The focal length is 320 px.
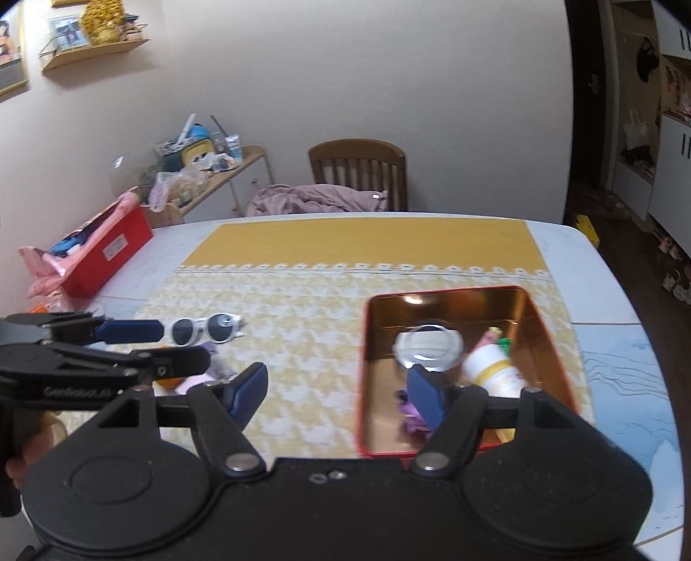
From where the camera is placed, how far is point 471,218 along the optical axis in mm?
567

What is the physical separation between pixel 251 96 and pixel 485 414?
1419 millimetres

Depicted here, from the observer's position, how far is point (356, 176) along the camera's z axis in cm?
123.1

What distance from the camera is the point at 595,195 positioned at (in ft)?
6.694

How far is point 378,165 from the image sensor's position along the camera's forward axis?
1.128 m

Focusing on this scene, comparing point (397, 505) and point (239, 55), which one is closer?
point (397, 505)

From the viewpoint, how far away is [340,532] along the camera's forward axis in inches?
1.58

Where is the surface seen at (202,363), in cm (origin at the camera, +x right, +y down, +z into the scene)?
(-8.6, 4.3, 18.7)

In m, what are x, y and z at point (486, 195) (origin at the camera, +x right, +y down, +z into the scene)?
(0.606, -0.408, 1.180)

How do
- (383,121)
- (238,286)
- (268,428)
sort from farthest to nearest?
1. (383,121)
2. (238,286)
3. (268,428)

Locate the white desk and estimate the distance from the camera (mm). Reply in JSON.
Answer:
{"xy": [613, 345], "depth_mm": 293}

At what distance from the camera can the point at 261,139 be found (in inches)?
49.26

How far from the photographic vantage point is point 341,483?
0.170 ft

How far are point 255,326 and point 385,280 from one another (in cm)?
19.8

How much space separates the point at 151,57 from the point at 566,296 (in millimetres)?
1602

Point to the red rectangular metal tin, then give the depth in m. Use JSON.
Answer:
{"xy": [531, 352], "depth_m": 0.303}

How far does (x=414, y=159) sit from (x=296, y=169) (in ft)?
1.661

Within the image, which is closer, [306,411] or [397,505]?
[397,505]

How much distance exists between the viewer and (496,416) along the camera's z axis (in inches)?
3.17
